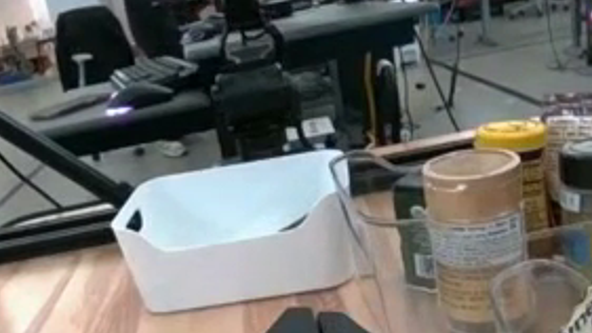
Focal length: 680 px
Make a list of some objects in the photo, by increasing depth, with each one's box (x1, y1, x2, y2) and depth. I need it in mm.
1. yellow lid bottle: [474, 120, 550, 232], 469 mm
2. white plastic basket: [112, 150, 354, 314], 667 mm
3. black keyboard: [110, 57, 198, 91], 1463 mm
4. black office chair: [55, 6, 135, 91], 4417 mm

